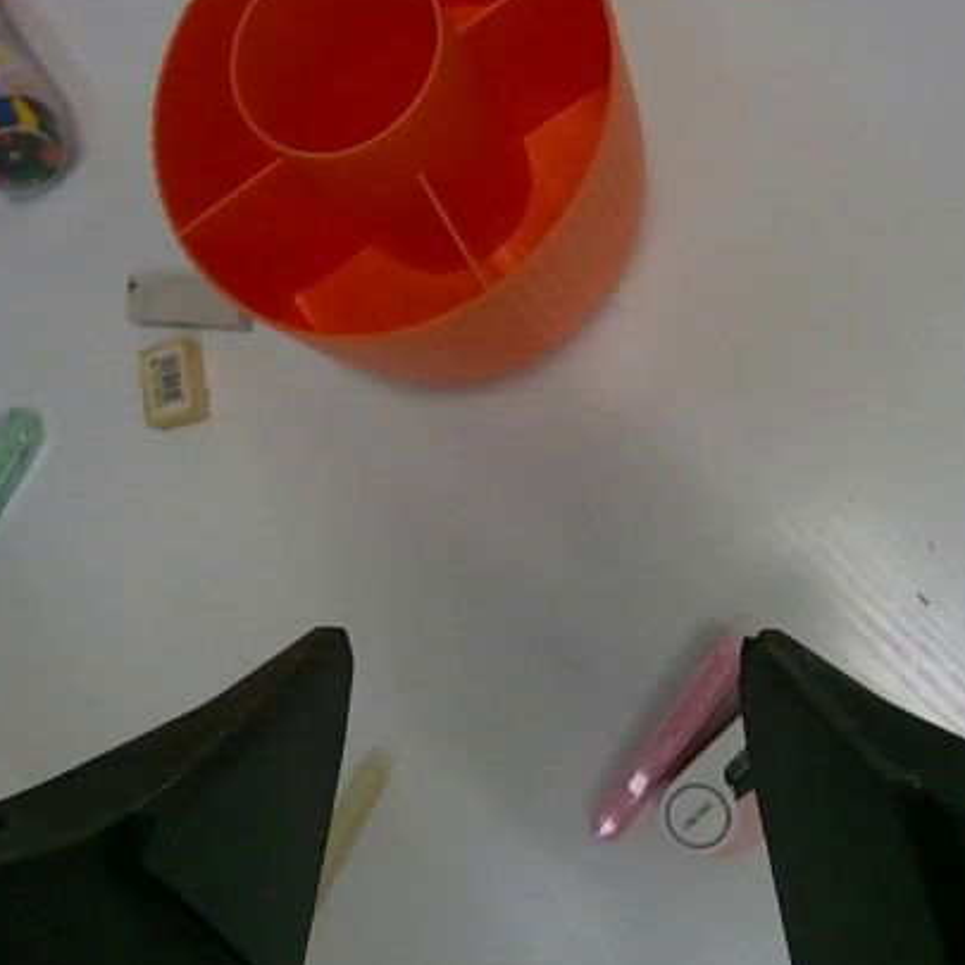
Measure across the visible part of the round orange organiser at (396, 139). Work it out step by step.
True span ≈ 15.5 cm
Edge pixels: (156, 158), (642, 158)
Apparent span = 642 - 156 = 486 px
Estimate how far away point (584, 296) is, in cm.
30.9
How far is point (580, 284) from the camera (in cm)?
30.0
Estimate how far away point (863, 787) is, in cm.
8.6
